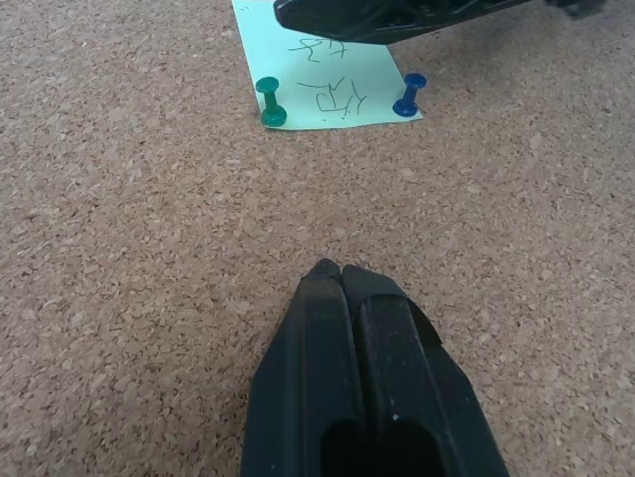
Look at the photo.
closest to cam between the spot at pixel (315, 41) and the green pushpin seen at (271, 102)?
The green pushpin seen at (271, 102)
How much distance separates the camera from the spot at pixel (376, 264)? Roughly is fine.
11 cm
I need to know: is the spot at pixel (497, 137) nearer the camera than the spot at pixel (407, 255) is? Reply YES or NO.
NO
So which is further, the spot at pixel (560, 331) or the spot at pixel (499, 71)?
The spot at pixel (499, 71)
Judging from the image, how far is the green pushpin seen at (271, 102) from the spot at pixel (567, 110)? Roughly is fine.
10 cm
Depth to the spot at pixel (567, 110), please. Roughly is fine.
16 cm
